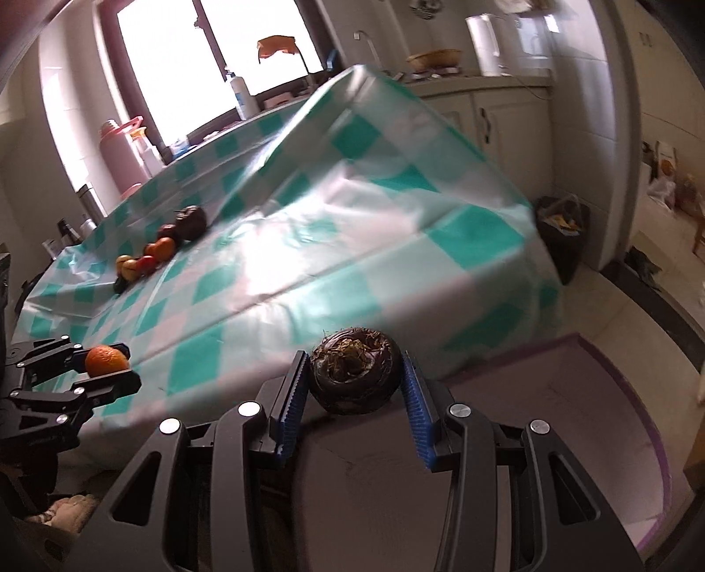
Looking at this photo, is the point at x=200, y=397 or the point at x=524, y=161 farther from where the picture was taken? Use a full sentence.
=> Depth comparison of the point at x=200, y=397 and the point at x=524, y=161: the farther is the point at x=524, y=161.
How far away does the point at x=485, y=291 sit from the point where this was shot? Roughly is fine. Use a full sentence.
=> Judging by eye, the point at x=485, y=291 is 15 cm from the camera.
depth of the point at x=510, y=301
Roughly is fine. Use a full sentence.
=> Judging by eye, the point at x=510, y=301 is 16 cm from the camera.
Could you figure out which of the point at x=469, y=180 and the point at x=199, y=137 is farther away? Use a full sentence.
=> When the point at x=469, y=180 and the point at x=199, y=137 are compared by camera distance, the farther is the point at x=199, y=137.
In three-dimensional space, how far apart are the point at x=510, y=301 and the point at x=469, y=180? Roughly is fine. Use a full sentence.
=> The real-world distance between the point at x=510, y=301 and the point at x=469, y=180 is approximately 13 cm.
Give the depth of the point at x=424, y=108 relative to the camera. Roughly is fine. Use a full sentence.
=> The camera sees the point at x=424, y=108 at a depth of 25 cm.
